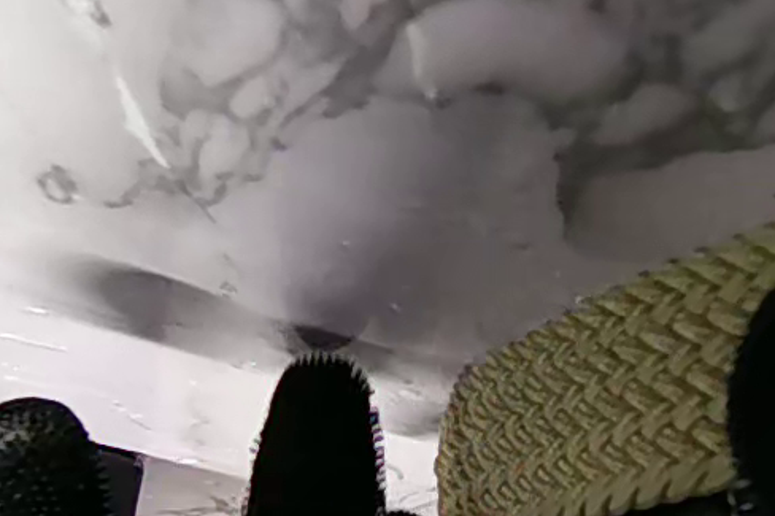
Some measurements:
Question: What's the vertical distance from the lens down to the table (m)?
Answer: The camera is 0.062m above the table.

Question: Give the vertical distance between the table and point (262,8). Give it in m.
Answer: Point (262,8) is 0.000m above the table.

